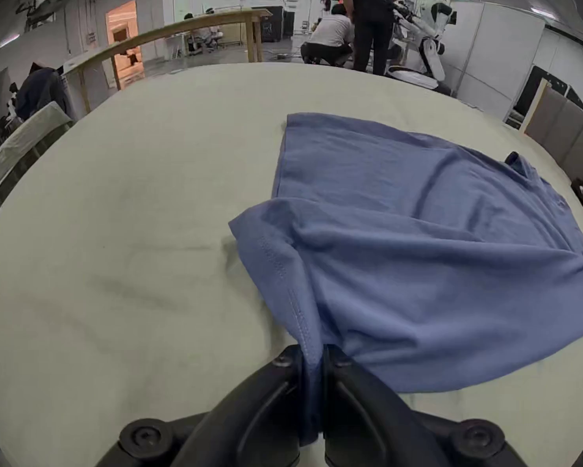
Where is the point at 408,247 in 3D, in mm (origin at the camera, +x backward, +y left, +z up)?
(-148, -85, -9)

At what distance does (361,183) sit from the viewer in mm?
219

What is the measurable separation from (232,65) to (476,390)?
104.9 cm

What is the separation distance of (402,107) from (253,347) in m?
0.545

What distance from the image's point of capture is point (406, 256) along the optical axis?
149 mm

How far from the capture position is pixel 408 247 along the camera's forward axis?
0.148 metres

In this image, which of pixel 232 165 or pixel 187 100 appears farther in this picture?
pixel 187 100

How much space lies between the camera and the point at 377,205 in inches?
7.84

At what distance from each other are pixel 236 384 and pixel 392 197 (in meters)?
0.208

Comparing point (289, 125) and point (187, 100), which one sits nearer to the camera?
point (289, 125)

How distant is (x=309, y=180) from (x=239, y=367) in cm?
17.4

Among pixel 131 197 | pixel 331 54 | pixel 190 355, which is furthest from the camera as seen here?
pixel 331 54

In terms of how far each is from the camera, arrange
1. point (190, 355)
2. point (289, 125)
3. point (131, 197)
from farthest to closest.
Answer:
point (289, 125)
point (131, 197)
point (190, 355)

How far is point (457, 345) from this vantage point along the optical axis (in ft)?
0.388

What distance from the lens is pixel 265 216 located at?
0.162 metres

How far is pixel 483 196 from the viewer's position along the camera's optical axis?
20.5 cm

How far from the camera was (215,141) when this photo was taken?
0.889 ft

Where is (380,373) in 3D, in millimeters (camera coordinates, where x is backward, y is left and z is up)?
(-119, -57, -91)

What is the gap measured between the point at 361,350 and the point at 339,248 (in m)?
0.070

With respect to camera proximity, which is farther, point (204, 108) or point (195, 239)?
point (204, 108)

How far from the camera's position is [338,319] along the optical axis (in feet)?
0.415

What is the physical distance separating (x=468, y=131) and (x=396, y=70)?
211.2cm

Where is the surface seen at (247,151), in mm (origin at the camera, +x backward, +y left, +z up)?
(-252, 53, 96)
